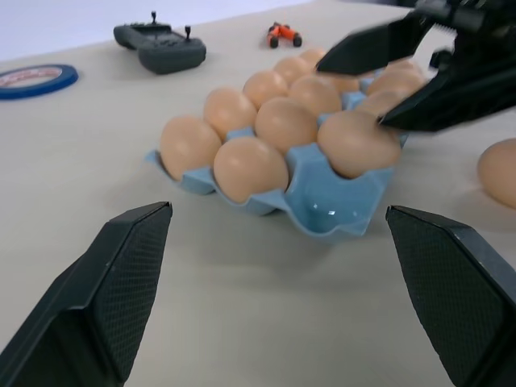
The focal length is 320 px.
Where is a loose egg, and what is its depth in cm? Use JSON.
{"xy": [497, 172], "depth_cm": 16.8}
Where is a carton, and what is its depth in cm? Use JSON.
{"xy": [322, 218], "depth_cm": 16.4}
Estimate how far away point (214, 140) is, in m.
0.18
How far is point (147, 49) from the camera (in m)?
0.38
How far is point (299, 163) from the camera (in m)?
0.16
